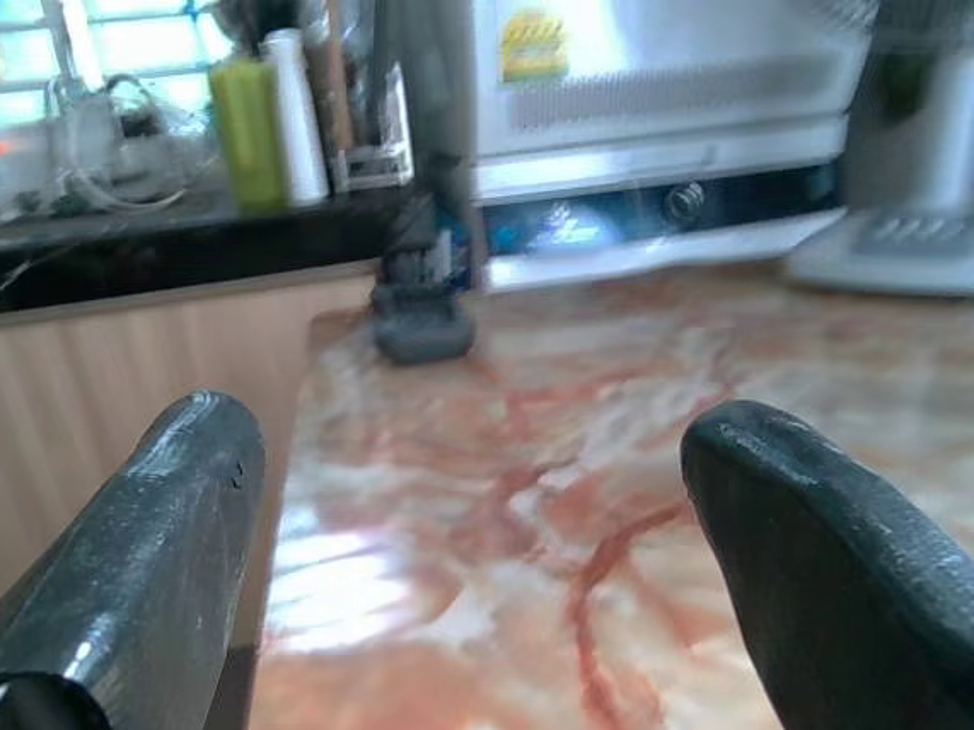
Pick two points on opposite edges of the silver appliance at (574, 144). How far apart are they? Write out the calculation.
Real size ≈ 56.9 cm
Endpoints: (417, 144), (843, 144)
Apparent size = 843 − 417 = 426 px
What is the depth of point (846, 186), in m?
0.89
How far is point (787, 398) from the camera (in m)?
0.45
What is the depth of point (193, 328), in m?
0.97
